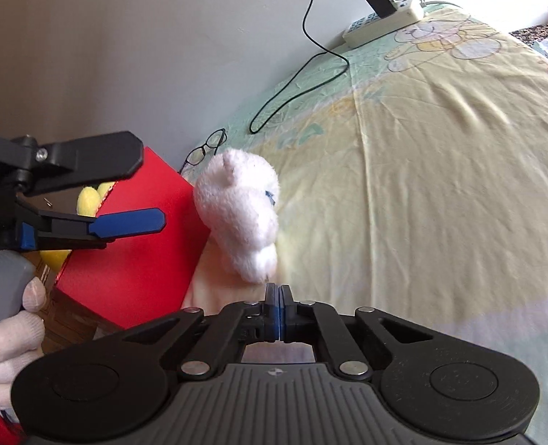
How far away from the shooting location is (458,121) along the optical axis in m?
0.16

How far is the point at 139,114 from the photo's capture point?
2.473 feet

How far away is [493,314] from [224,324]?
11.3cm

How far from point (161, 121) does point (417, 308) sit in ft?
2.82

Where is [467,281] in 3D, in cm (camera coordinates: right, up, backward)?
(9.3, -2.8, -10.4)

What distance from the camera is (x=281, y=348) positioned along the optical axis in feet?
0.51

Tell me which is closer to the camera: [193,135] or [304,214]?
[304,214]

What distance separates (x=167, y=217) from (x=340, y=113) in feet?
0.76

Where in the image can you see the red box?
[145, 241]

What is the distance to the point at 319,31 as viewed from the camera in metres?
0.47

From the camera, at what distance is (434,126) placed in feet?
0.58

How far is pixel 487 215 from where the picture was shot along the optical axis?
0.11m

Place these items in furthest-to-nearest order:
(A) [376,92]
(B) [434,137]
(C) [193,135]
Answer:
(C) [193,135] → (A) [376,92] → (B) [434,137]

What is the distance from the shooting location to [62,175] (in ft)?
0.25

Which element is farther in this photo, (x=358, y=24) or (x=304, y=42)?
(x=304, y=42)

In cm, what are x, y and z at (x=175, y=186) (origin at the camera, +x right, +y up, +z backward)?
(-11.7, 4.3, -30.7)

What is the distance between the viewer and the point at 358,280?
0.496ft

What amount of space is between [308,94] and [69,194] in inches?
59.82
